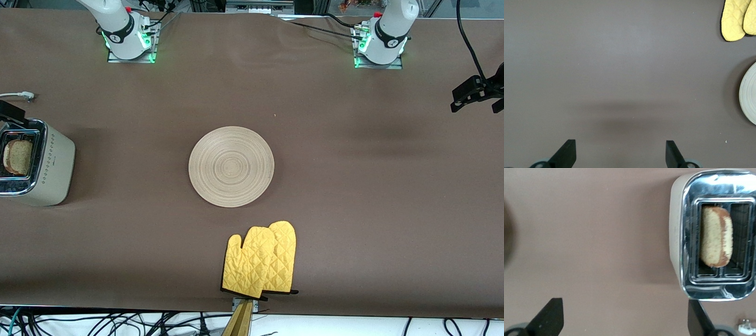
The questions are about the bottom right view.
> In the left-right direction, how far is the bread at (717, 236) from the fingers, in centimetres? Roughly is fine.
14 centimetres to the right
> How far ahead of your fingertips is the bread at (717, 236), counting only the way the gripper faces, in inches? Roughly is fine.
7 inches
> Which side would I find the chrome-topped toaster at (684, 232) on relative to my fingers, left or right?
Right
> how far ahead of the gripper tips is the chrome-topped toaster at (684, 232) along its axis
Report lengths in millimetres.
221 millimetres
